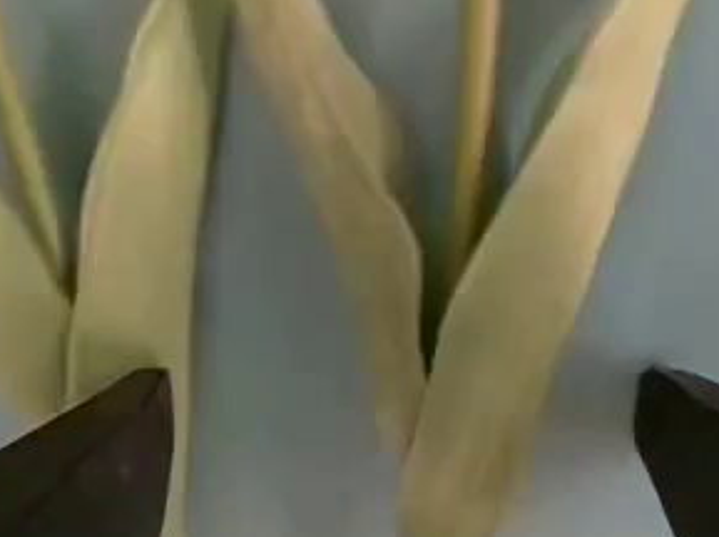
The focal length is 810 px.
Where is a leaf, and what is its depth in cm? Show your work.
Pixel: (526, 277)
Endpoints: (475, 255), (586, 291)
Size in the image = √((586 - 475)² + (291 - 255)²) = 117 px
Physical size ≈ 1.5 cm
Depth = focal length × physical size / size in the image = 810 × 1.5 / 117 = 10.4 cm
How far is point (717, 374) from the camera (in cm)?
10.6
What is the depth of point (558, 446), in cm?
11.2
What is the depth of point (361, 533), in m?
0.121
